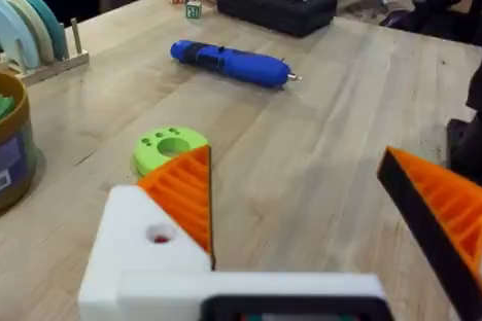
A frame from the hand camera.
[request] Does the blue screwdriver measure less than 3 cm from side to side?
(a) Yes
(b) No
[reply] (b) No
[request] What's the real length of the blue screwdriver, longest dimension?
(a) 10.5 cm
(b) 21.8 cm
(c) 94.9 cm
(d) 45.5 cm
[reply] (b) 21.8 cm
[request] What distance is the black case from the camera at?
(a) 78.3 cm
(b) 53.0 cm
[reply] (a) 78.3 cm
[request] Is it the dish rack or the blue screwdriver that's closer to the camera?
(a) the dish rack
(b) the blue screwdriver
[reply] (a) the dish rack
